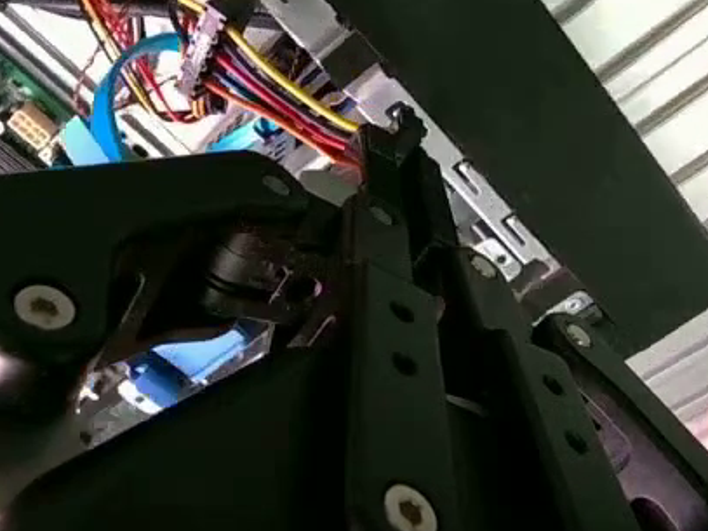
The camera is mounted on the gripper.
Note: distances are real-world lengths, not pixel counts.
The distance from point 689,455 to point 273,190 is 7.5 centimetres.
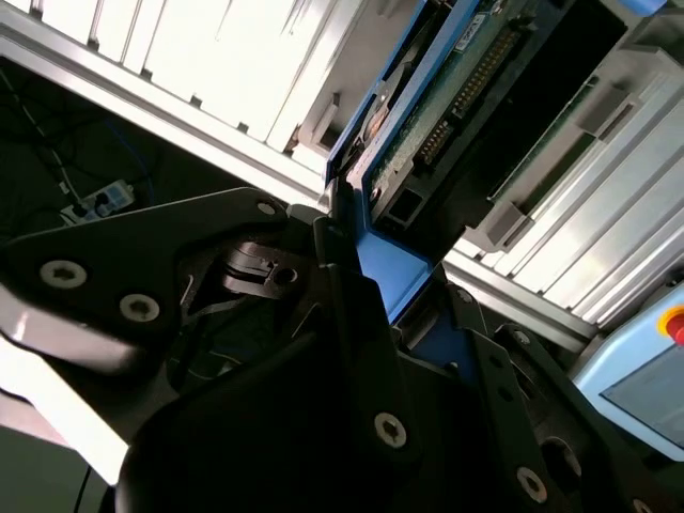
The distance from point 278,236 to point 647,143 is 36.3 centimetres.
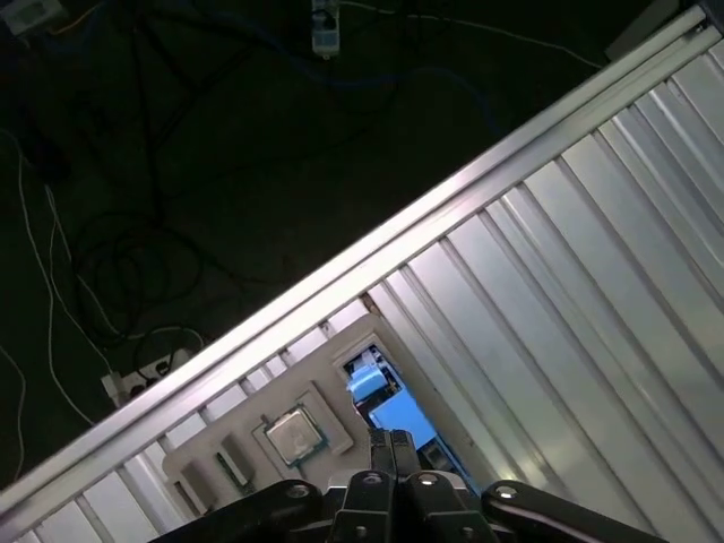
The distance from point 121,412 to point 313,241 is 87.1 centimetres.
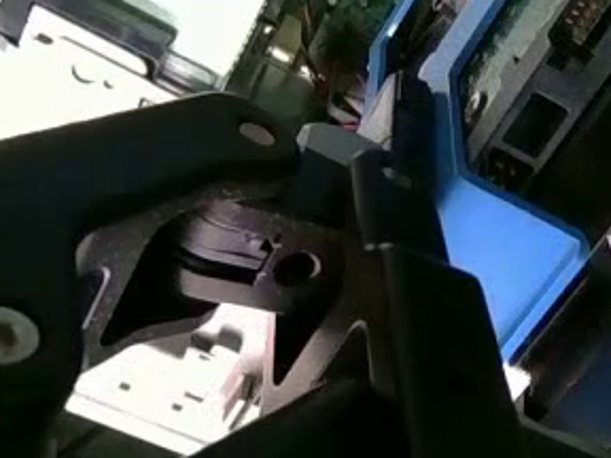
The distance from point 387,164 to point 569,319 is 3.9 centimetres.
